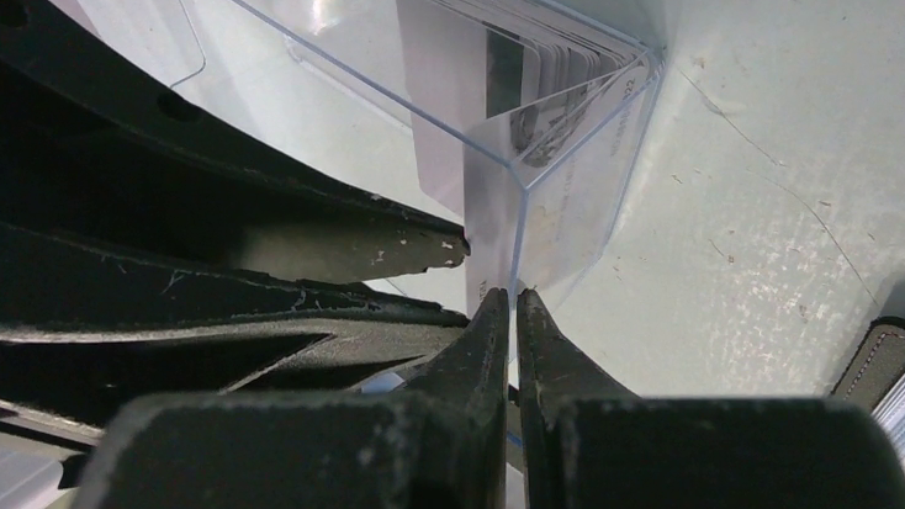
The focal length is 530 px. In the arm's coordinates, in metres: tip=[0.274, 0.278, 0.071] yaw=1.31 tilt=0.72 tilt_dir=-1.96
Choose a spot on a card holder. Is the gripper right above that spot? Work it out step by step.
Card holder: at (898, 343)
Spot straight below the gripper: (569, 245)
Gap right in the image ≈ 0.086 m
Gap up in the image ≈ 0.002 m
Image right, in the arm's axes = (cos(yaw), sin(yaw)) = (cos(1.31), sin(1.31)) = (0.258, 0.966)
Image up, in the arm's axes = (-sin(yaw), cos(yaw)) = (-0.966, 0.258)
Move = gap right × image right + gap up × image up = 0.086 × (0.258, 0.966) + 0.002 × (-0.966, 0.258) = (0.020, 0.084) m
Goal = tip + move = (0.274, 0.278) + (0.020, 0.084) = (0.294, 0.362) m
Length of the move = √(0.020² + 0.084²) = 0.086 m
Lined up (within 0.02 m)? 0.086 ≥ 0.02, so no
